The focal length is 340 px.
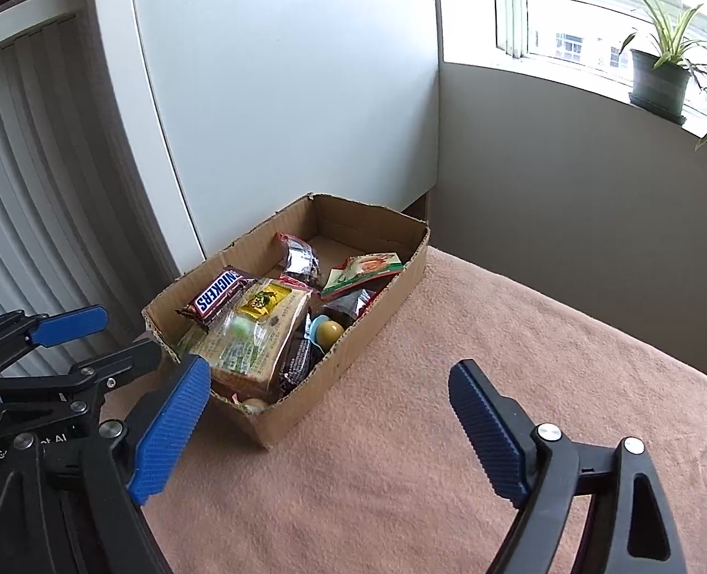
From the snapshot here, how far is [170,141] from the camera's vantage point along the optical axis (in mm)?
284

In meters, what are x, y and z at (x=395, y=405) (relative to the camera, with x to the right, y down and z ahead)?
(0.035, 0.096, 0.263)

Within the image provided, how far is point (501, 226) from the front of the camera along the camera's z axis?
0.768 metres

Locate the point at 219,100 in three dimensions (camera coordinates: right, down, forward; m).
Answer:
(-0.142, -0.202, 0.308)

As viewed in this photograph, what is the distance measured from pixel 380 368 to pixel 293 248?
15.4 centimetres

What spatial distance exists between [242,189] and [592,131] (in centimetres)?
65.5

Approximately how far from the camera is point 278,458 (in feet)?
0.756

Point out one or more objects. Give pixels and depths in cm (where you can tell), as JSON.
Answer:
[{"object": "cardboard box", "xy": [369, 329]}, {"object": "white wall panel", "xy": [281, 114], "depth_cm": 38.4}, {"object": "green-red pouch", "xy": [364, 274], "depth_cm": 30.6}, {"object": "yellow packet", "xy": [262, 301], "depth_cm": 28.0}, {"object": "pink cloth", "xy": [490, 340], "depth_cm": 30.5}, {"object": "cracker pack", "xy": [248, 345], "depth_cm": 26.2}]

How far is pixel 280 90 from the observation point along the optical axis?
14.34 inches

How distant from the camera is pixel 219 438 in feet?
0.788

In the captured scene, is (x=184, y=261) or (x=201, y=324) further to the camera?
(x=184, y=261)

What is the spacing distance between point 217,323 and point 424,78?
2.061 ft

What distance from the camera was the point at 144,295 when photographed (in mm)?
456

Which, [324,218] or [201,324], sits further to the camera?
[324,218]

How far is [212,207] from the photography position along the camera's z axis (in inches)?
14.31

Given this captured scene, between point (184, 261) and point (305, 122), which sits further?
point (305, 122)

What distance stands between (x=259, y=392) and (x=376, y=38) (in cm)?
54.0

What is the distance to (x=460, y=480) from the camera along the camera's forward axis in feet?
0.693
